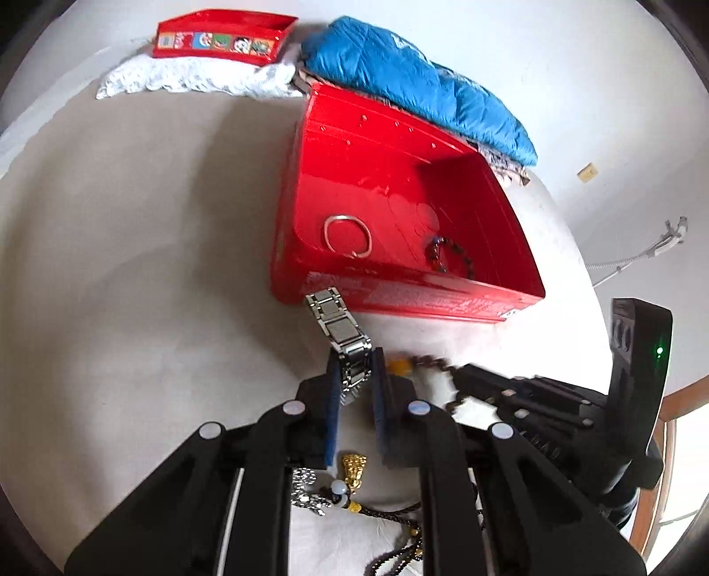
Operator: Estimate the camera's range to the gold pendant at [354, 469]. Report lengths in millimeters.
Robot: around 151 millimeters
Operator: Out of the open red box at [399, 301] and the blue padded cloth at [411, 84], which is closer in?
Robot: the open red box
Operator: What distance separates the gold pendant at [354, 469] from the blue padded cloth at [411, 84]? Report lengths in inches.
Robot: around 18.5 inches
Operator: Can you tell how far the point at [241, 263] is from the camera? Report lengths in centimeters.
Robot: around 18.3 centimeters
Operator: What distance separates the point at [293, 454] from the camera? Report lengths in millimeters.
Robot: around 65 millimeters
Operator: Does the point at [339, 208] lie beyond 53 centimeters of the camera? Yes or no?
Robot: no
